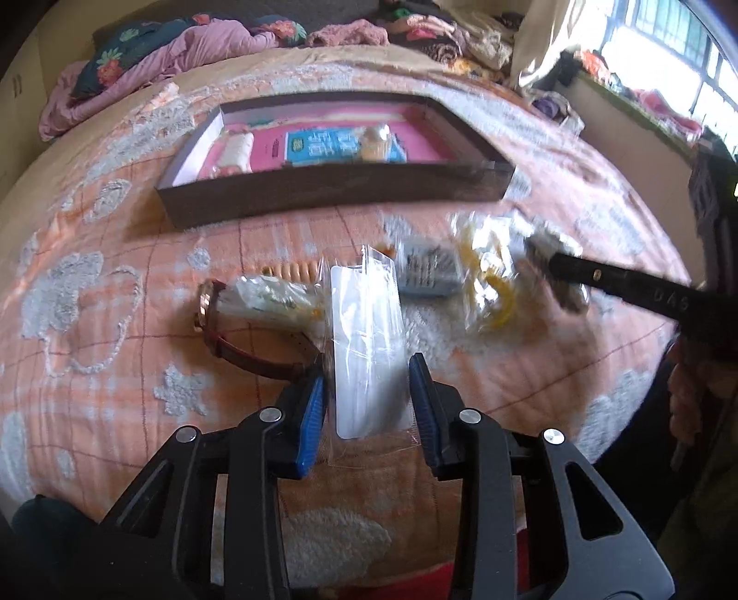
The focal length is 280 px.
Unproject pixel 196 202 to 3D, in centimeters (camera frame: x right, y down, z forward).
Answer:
(-12.7, -6.8, 17.6)

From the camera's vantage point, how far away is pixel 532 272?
0.199 meters

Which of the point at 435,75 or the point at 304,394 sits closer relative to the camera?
the point at 304,394

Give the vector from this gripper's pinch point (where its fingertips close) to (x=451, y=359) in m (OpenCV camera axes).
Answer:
(0.048, 0.002, 0.024)

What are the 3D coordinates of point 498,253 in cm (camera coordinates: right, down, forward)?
(8.8, -2.7, 17.7)

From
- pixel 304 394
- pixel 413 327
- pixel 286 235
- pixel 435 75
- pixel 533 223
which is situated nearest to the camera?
pixel 304 394

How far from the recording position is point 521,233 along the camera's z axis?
207 mm

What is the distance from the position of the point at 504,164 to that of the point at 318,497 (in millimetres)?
291

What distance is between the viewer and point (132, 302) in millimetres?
146

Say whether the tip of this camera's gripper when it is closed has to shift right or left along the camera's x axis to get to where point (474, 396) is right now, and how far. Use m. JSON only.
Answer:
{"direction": "right", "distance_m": 0.059}

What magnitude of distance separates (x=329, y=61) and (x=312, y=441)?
97.4 centimetres

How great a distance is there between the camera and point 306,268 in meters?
0.164

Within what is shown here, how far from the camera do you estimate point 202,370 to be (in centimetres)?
13.4

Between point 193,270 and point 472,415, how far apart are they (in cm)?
18.3

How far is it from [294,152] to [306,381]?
241mm

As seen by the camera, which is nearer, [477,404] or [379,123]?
[477,404]

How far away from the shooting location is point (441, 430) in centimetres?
7.1

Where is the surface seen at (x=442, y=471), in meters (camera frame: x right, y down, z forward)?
(0.019, 0.046, 0.062)

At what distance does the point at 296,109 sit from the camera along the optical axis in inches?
12.56

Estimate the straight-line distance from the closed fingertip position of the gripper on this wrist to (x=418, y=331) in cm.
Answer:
4.5

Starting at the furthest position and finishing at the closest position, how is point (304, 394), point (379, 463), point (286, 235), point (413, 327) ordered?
point (286, 235) → point (413, 327) → point (379, 463) → point (304, 394)

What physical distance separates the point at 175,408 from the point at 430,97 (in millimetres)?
450

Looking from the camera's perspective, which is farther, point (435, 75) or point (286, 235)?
point (435, 75)

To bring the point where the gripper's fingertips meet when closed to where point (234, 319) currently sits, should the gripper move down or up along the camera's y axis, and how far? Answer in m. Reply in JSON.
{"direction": "up", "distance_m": 0.020}

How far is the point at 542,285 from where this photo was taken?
194 mm

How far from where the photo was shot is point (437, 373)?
0.149 metres

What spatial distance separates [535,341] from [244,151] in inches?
10.19
